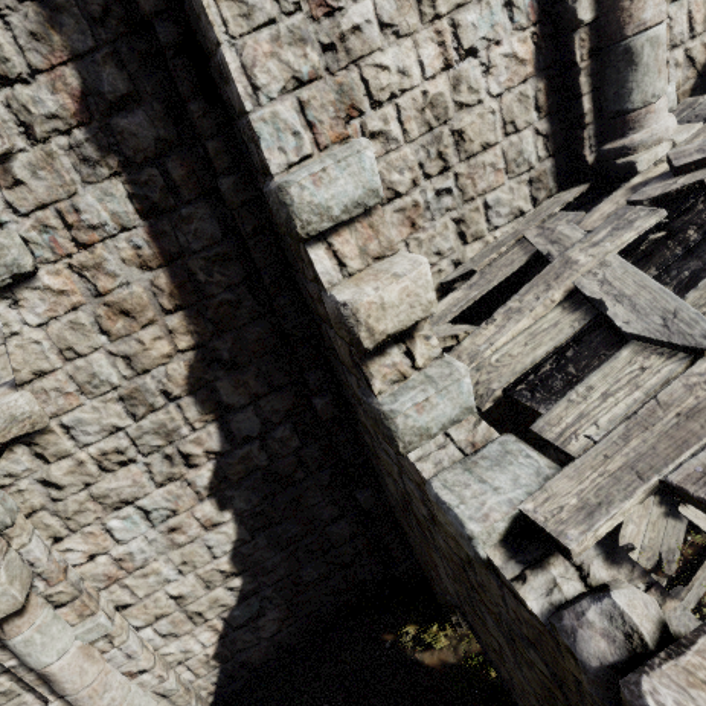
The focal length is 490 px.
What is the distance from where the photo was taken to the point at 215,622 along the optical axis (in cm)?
677

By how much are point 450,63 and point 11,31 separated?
4274 millimetres

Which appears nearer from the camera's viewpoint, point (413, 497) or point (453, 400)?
point (453, 400)

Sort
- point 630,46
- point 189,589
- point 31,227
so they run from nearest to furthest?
point 31,227 < point 630,46 < point 189,589

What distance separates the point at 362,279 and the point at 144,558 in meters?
4.76

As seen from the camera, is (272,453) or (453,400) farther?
(272,453)

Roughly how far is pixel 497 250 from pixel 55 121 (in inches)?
195

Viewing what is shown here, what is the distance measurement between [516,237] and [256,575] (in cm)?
582

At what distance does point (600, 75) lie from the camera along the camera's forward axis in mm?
6208

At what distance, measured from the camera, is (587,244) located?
530 centimetres

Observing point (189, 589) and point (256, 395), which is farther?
point (189, 589)

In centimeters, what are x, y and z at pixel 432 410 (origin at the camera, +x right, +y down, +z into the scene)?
(66, 52, 419)

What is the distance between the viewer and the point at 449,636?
6.85 metres

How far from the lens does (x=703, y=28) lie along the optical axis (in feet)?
22.6

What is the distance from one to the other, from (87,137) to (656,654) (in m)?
5.81

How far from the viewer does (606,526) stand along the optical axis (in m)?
3.07

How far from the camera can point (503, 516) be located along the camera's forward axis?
11.1ft

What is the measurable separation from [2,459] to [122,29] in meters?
4.48

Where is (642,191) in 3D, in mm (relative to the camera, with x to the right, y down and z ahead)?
(2997, -1641, 5527)

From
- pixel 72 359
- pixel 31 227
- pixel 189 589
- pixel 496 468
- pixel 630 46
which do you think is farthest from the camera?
pixel 189 589

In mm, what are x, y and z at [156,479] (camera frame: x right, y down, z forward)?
(-2462, 1597, 5802)

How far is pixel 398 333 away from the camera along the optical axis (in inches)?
161

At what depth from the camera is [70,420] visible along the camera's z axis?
5.22 metres
